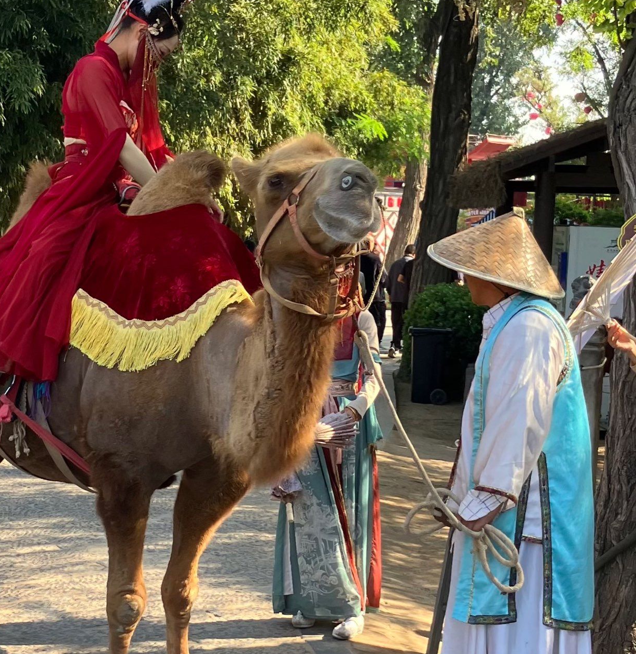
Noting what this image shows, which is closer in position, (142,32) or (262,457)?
(262,457)

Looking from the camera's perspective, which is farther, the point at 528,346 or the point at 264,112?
the point at 264,112

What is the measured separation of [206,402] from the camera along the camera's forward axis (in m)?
4.35

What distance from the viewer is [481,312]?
16.2 m

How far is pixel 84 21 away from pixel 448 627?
464 inches

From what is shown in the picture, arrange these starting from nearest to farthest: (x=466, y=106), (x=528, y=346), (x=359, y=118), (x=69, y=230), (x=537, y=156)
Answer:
(x=528, y=346) → (x=69, y=230) → (x=537, y=156) → (x=466, y=106) → (x=359, y=118)

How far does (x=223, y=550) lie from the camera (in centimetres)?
813

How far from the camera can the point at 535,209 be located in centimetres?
1361

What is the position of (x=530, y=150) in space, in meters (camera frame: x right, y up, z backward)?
(2.36, 1.96, -13.20)

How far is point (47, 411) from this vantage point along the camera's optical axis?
186 inches

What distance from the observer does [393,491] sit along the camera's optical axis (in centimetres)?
1120

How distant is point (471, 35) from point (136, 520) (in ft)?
47.0

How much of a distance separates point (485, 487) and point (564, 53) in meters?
19.1

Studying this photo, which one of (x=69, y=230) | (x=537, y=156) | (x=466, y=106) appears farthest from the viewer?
(x=466, y=106)

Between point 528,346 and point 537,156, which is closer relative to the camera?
point 528,346

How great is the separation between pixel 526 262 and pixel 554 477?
755 millimetres

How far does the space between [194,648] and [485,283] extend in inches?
105

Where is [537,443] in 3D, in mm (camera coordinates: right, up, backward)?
(737, -391, -3975)

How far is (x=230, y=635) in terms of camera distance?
6090 millimetres

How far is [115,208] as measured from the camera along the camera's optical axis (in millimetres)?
4858

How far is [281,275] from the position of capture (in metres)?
4.03

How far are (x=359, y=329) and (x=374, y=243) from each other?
2.27 ft

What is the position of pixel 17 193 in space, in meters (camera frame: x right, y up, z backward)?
(-3.71, 1.65, -14.74)
